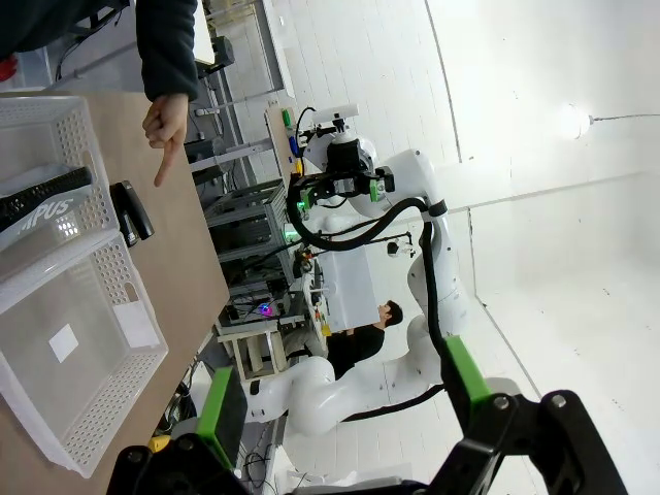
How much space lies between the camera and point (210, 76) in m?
3.265

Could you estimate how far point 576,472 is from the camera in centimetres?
6.7

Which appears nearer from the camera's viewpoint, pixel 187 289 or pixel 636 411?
pixel 187 289

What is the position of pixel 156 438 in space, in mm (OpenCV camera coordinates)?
(-380, 402, 681)

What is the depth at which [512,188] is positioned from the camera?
355.1 cm

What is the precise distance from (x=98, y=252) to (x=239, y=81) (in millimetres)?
3341

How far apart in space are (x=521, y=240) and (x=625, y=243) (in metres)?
1.496

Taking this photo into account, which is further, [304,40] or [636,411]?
[304,40]

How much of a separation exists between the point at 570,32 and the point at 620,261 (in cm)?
264.6

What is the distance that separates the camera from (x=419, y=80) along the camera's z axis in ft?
10.819

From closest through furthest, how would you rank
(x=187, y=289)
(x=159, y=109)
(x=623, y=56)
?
(x=159, y=109), (x=187, y=289), (x=623, y=56)

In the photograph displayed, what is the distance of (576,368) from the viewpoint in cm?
239.2

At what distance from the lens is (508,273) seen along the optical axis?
12.707ft

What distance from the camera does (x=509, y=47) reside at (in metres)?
3.045

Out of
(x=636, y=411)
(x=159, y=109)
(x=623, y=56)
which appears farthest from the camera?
(x=623, y=56)

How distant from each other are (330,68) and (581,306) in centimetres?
337.3

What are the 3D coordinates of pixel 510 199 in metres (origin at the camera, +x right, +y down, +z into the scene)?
(1.869, -0.558, 3.586)

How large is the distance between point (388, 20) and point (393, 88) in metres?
0.701

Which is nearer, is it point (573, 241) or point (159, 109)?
point (159, 109)

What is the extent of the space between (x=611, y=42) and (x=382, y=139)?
9.604ft

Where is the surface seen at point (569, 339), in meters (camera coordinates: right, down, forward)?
(2.056, 0.750, 2.728)

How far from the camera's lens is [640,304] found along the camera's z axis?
2664 mm

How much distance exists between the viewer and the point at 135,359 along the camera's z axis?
1.766 feet
